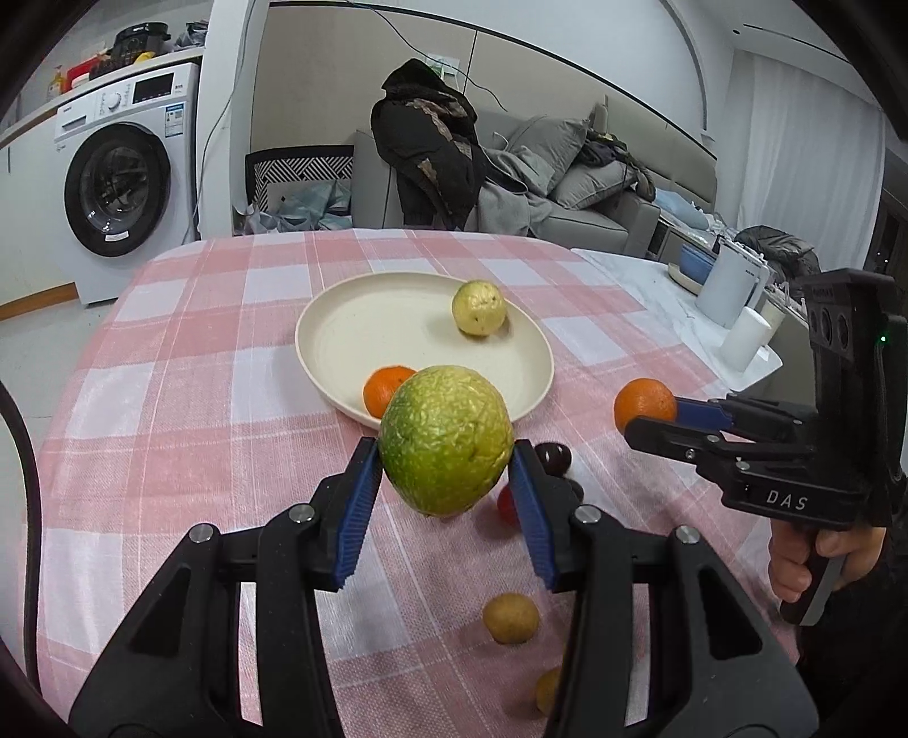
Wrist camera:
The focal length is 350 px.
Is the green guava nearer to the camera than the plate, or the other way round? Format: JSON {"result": "green guava"}
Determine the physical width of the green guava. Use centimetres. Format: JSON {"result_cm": 4.5}
